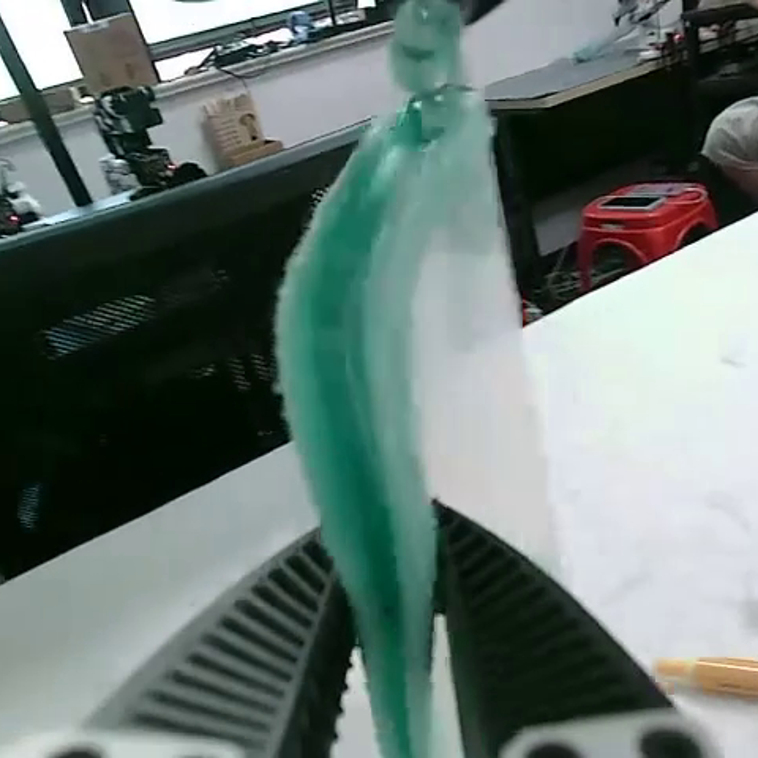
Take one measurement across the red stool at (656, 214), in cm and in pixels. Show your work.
True size: about 33.2 cm
Endpoints: (578, 252), (707, 191)
Size in pixels = sqrt((707 - 578)^2 + (252 - 191)^2) = 143 px
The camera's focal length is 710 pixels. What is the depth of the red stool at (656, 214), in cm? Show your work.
Distance = focal length * true size / size in pixels = 710 * 33.2 / 143 = 164.8 cm
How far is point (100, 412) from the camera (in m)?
0.50
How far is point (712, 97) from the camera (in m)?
1.80
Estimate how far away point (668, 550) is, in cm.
33.3
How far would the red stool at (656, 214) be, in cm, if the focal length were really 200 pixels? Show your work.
Distance = focal length * true size / size in pixels = 200 * 33.2 / 143 = 46.4 cm
